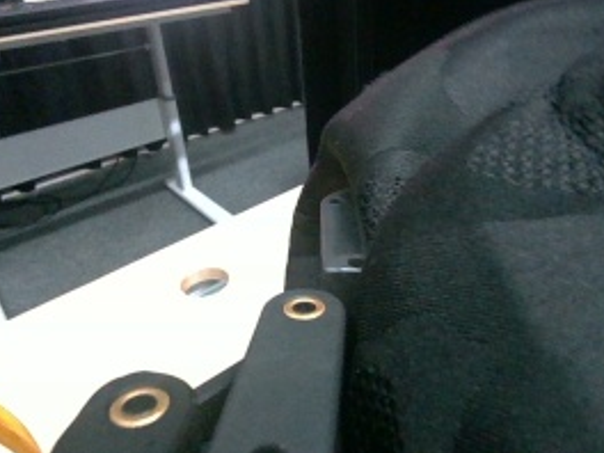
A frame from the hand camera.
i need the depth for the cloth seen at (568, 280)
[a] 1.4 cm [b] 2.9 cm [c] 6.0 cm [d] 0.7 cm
[c]
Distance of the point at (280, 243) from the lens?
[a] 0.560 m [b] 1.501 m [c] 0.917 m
[a]
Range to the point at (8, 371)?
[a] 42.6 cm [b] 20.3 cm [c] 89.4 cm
[a]
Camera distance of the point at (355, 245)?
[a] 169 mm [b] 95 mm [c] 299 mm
[b]
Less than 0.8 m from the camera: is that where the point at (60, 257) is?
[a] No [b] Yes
[a]
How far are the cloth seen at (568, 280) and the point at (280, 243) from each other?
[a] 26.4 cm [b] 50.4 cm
[b]
